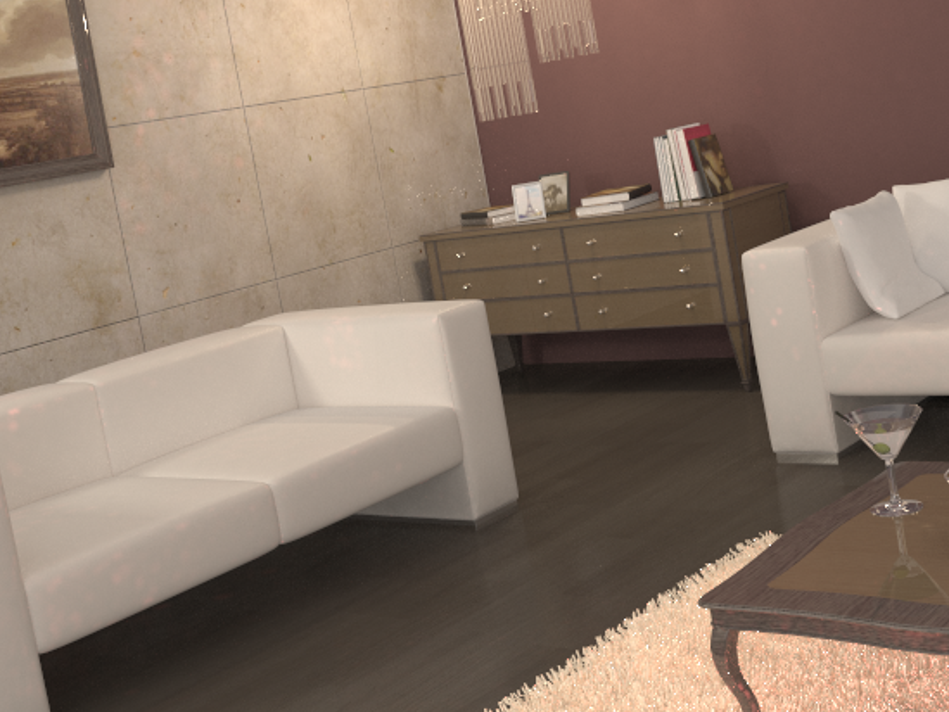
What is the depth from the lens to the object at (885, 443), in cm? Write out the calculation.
Edges: (883, 404), (883, 515)
Real size across the view ≈ 21.8 cm
Apparent size = 515 - 404 = 111 px
Focal length ≈ 1520 px
Distance from the camera = focal length * real size / apparent size = 1520 * 21.8 / 111 = 298.5 cm
